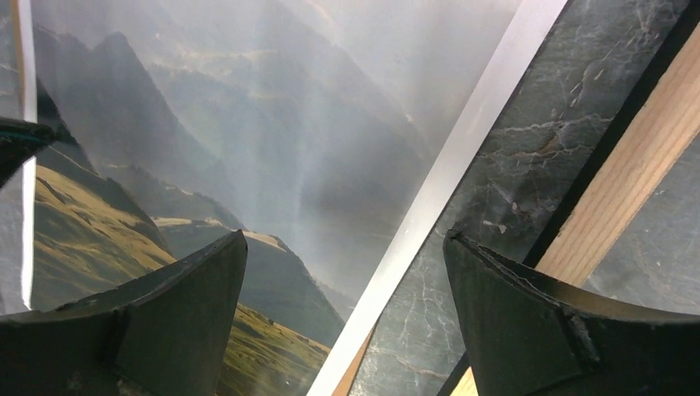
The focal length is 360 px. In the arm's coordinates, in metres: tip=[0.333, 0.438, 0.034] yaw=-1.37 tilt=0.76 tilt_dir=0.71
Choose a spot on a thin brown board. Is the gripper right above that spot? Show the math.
Thin brown board: at (659, 135)
Where the gripper would land: (363, 225)
Gap right in the picture ≈ 0.098 m
Gap up in the picture ≈ 0.045 m
Picture right, in the arm's axes = (cos(yaw), sin(yaw)) = (cos(-1.37), sin(-1.37)) = (0.199, -0.980)
Picture up, in the arm's axes = (-sin(yaw), cos(yaw)) = (0.980, 0.199)
Move = gap right × picture right + gap up × picture up = 0.098 × (0.199, -0.980) + 0.045 × (0.980, 0.199) = (0.064, -0.087) m
Goal = tip + move = (0.333, 0.438) + (0.064, -0.087) = (0.397, 0.351) m
Length of the move = √(0.064² + (-0.087)²) = 0.108 m
Lined up (within 0.02 m)? 0.108 ≥ 0.02, so no
